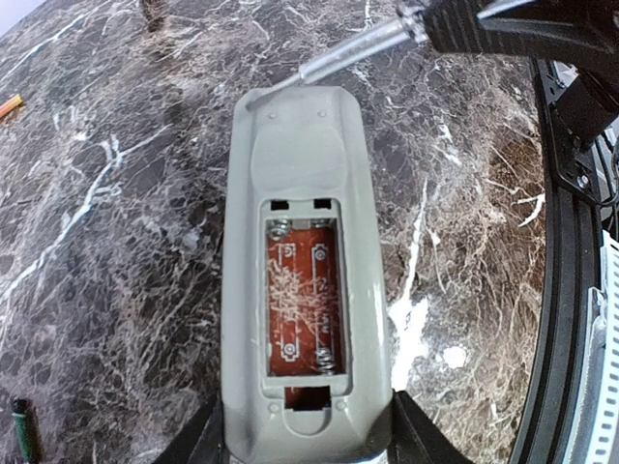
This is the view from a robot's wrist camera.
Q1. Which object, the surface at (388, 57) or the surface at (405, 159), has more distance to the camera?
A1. the surface at (388, 57)

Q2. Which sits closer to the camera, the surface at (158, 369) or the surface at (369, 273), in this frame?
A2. the surface at (369, 273)

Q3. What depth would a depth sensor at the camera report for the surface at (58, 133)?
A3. 21.7 cm

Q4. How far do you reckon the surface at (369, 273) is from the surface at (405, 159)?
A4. 16.9 cm

